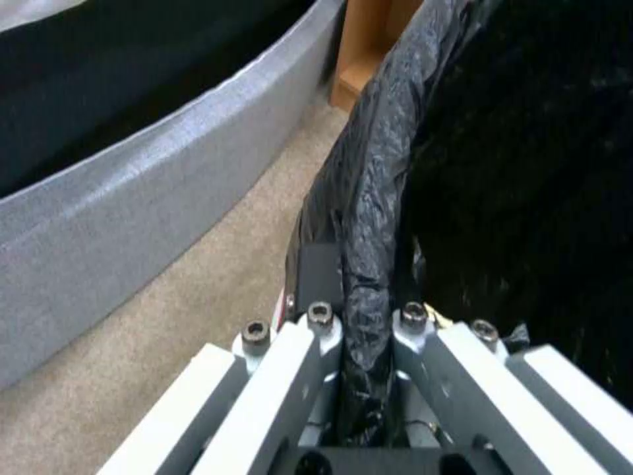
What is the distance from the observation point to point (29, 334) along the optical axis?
390 mm

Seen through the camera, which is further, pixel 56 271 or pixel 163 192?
pixel 163 192

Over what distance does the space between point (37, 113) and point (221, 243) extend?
30.3cm

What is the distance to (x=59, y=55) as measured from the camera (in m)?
0.312

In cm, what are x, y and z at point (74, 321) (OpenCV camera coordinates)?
(-33.2, 8.8, 43.4)

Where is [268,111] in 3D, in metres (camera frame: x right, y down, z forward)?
(-0.088, -0.172, 0.589)

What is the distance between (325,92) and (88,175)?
622mm

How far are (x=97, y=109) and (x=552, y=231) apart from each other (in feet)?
1.471

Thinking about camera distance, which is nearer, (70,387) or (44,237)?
(44,237)

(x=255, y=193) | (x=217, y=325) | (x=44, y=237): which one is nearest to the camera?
(x=44, y=237)

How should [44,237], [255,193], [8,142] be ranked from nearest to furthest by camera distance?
[8,142]
[44,237]
[255,193]

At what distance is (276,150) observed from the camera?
0.689 m

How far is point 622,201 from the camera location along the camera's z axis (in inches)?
6.56

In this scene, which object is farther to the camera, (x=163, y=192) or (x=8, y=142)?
(x=163, y=192)

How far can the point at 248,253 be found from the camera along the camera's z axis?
585mm

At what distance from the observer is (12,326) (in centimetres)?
37.0

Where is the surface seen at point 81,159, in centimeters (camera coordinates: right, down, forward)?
(-28.0, -6.8, 37.7)

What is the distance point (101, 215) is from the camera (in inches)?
15.37

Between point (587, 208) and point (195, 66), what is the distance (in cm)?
46.1

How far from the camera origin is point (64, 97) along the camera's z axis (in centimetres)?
33.4

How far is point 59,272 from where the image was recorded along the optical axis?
381mm

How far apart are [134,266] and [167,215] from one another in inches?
2.96

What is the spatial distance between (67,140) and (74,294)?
0.153 meters
